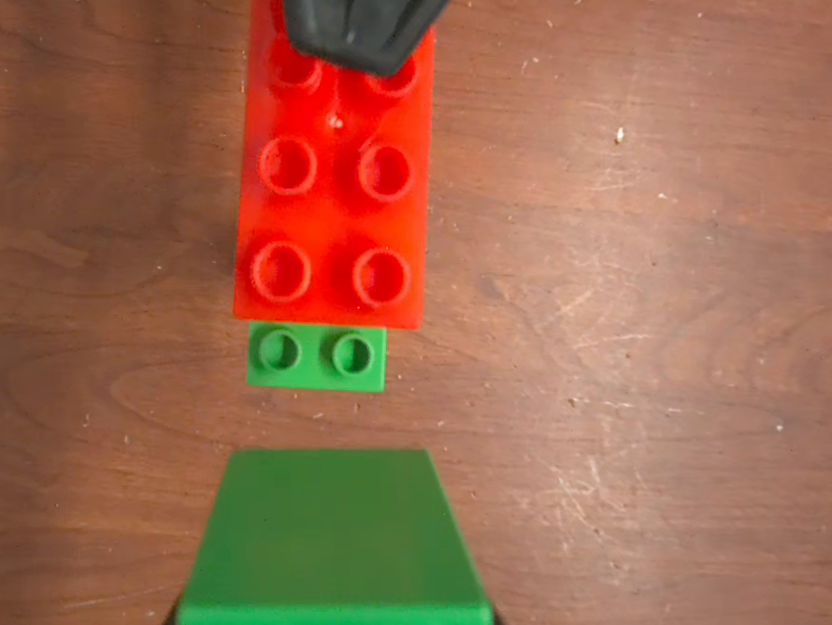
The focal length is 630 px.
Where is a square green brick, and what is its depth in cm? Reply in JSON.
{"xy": [334, 618], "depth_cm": 6.5}
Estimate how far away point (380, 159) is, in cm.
10.7
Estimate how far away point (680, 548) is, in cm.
24.6
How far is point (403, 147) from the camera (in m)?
0.106
